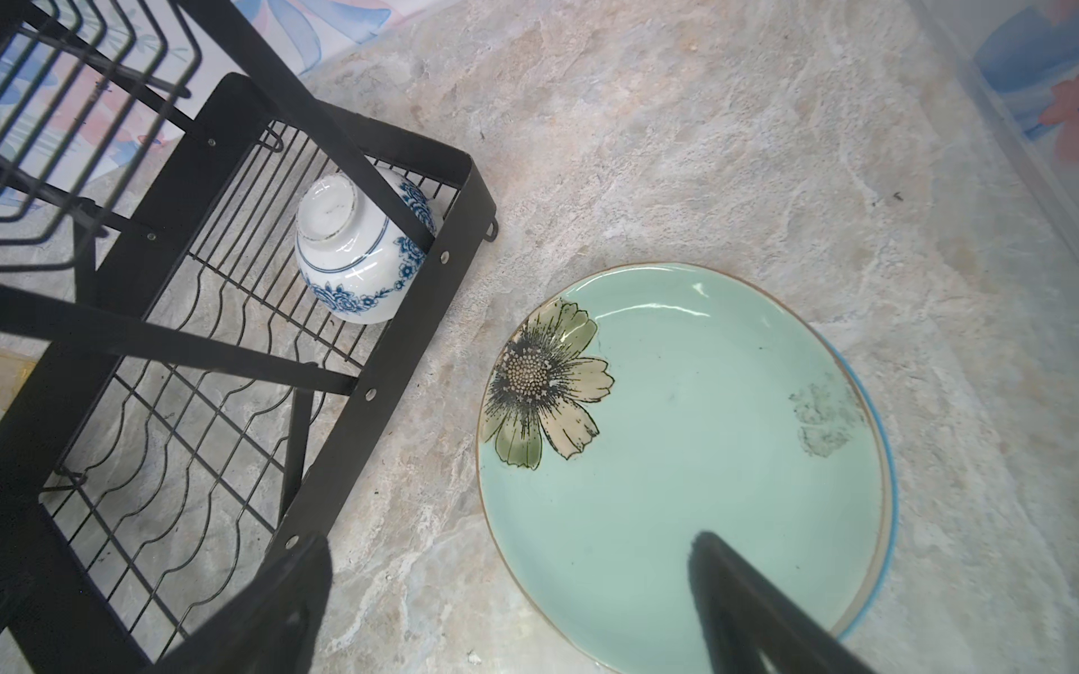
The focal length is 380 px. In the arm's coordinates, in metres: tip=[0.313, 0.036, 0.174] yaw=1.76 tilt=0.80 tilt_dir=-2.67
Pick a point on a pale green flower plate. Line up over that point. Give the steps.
Pale green flower plate: at (676, 415)
Spot straight below the gripper: (573, 498)
Error right in the picture ~ 0.062 m
Error up in the picture ~ 0.043 m
Picture right, in the arm's axes = (cos(yaw), sin(yaw)) = (cos(1.76), sin(1.76)) = (-0.188, 0.982)
Picture up, in the arm's axes = (-sin(yaw), cos(yaw)) = (-0.982, -0.188)
Move = error right * picture right + error up * picture up = 0.062 * (-0.188, 0.982) + 0.043 * (-0.982, -0.188) = (-0.054, 0.053) m
Goal = tip + move = (0.313, 0.036) + (-0.054, 0.053) = (0.259, 0.089) m
Length of the move = sqrt((-0.054)**2 + 0.053**2) = 0.076 m
Already lined up (within 0.02 m)? 0.076 >= 0.02, so no
